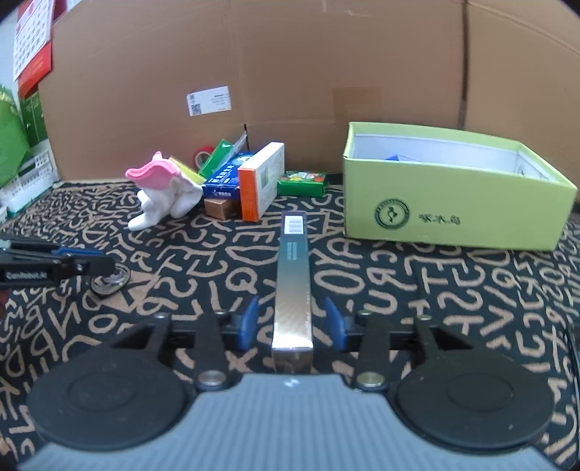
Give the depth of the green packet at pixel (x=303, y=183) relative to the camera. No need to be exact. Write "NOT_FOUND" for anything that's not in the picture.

36 cm.

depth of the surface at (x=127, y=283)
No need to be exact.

24 cm.

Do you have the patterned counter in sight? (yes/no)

Yes.

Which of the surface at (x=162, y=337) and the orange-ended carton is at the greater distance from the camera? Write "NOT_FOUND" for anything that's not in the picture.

The orange-ended carton.

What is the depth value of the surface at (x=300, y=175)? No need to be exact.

38 cm.

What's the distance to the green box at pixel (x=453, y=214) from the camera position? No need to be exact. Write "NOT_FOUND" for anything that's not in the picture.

23 cm.

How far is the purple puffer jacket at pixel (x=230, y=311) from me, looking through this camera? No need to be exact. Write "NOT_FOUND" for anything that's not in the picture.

NOT_FOUND

